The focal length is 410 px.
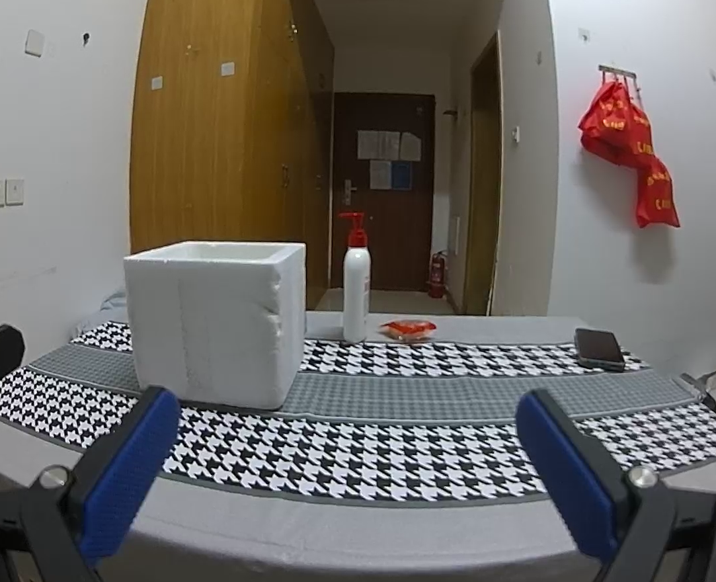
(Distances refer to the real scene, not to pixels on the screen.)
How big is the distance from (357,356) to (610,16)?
178.4cm

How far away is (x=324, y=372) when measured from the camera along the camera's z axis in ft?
1.696

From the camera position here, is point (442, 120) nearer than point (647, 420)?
No

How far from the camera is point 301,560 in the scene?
0.719 ft

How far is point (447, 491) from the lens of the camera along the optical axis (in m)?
0.293

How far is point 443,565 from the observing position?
8.48 inches

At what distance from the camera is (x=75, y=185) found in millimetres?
1240

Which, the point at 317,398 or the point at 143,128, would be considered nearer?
the point at 317,398

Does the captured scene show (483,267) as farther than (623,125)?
Yes

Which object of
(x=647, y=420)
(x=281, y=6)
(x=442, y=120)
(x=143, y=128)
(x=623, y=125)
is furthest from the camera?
(x=442, y=120)

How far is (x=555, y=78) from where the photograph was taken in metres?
1.312

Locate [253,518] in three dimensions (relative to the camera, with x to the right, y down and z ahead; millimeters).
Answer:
(-74, 166, 254)

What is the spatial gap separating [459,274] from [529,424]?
3.298 metres

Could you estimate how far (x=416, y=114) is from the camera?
3812mm

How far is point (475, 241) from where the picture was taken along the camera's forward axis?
2970 millimetres

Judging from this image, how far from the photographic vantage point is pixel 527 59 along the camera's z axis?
1585 mm

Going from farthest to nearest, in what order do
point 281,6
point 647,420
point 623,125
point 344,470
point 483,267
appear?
point 483,267, point 281,6, point 623,125, point 647,420, point 344,470

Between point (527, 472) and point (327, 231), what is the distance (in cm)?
378.4

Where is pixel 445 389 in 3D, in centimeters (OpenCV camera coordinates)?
(10.6, 11.9, 47.3)

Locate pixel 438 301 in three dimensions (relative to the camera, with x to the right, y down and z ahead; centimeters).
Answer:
(76.3, 10.0, 378.8)

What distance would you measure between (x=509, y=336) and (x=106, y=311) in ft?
4.876

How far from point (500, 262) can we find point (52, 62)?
92.49 inches

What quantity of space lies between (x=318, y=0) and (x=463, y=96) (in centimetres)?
146.3
